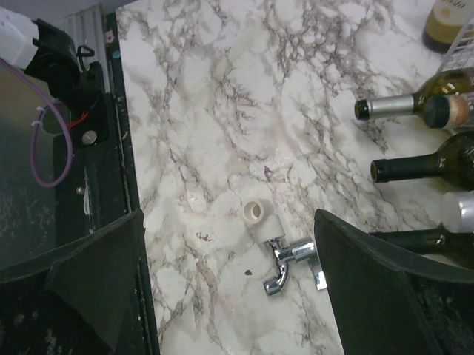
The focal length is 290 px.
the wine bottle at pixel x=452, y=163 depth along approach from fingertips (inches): 5.8
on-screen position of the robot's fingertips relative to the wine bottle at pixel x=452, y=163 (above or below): below
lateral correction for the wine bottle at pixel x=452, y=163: right
